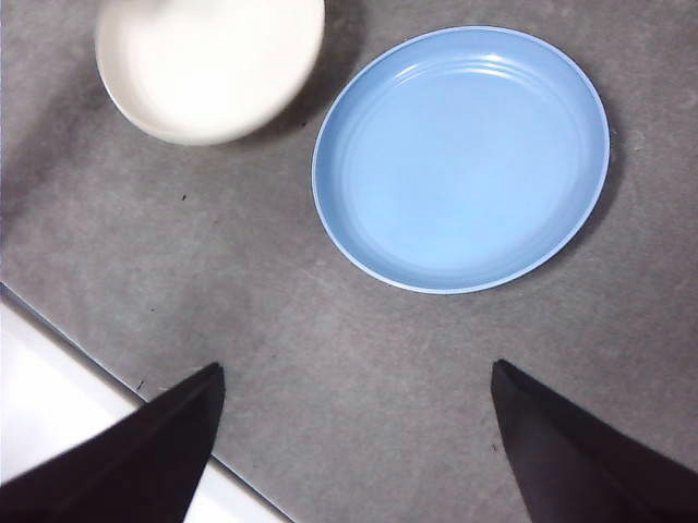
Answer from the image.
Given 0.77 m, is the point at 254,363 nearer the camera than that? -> Yes.
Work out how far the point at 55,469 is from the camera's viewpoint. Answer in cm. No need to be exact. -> 8
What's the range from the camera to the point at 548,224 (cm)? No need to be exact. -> 32
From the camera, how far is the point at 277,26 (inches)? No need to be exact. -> 16
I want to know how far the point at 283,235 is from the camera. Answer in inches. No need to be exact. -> 15
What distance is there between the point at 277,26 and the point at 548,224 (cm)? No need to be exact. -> 28
